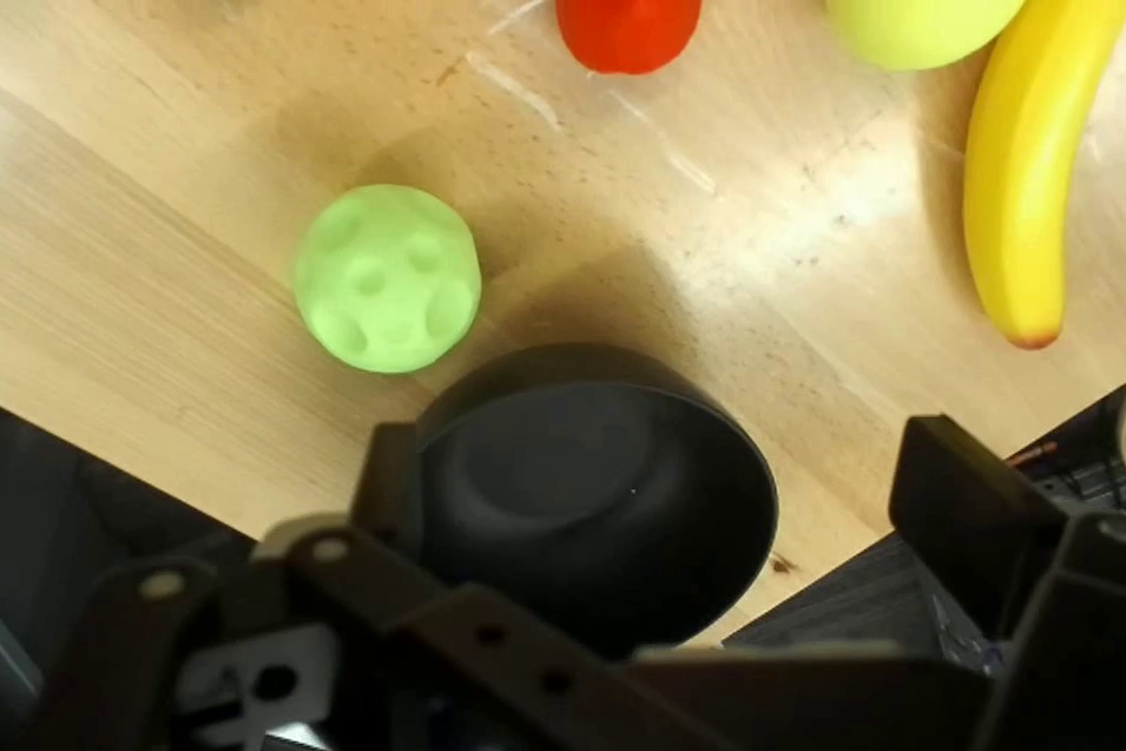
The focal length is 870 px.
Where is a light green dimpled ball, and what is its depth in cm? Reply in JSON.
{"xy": [388, 280], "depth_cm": 27.7}
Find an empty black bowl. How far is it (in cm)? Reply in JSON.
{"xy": [587, 470], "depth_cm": 40.3}
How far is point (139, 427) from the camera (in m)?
0.37
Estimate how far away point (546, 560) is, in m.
0.42
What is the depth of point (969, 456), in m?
0.14
